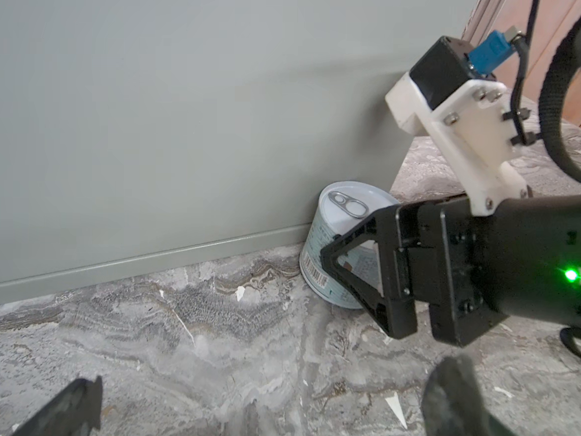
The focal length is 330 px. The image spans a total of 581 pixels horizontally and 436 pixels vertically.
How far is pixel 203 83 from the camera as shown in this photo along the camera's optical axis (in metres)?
0.179

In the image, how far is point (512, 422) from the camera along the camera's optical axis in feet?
0.812

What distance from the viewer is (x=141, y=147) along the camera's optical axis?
190mm

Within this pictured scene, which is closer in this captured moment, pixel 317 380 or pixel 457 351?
pixel 317 380

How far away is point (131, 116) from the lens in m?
0.175

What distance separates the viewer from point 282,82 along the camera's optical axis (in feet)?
0.650

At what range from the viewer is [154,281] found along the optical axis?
0.265m

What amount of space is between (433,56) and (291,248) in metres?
0.182

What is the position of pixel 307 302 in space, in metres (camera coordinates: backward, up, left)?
(-0.278, -0.064, -0.012)

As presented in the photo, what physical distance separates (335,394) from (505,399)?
0.401 ft

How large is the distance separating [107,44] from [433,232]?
17.8cm

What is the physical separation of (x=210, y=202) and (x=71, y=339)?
0.132 metres

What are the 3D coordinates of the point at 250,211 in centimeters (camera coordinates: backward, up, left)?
(-26.6, 0.5, 3.4)

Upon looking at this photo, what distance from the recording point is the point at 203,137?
0.666ft

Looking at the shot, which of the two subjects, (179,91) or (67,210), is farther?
(67,210)

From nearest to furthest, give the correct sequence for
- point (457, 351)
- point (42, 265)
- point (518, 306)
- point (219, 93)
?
point (518, 306), point (219, 93), point (42, 265), point (457, 351)

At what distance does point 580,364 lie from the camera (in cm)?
28.8

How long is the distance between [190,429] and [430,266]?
0.166m

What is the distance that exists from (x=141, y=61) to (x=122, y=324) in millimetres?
174

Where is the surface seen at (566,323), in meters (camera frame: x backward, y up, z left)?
(-0.151, -0.040, -0.112)

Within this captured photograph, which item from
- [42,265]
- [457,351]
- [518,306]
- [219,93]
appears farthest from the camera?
[457,351]

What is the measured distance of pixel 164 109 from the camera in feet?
0.591

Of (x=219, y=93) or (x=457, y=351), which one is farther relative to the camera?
(x=457, y=351)
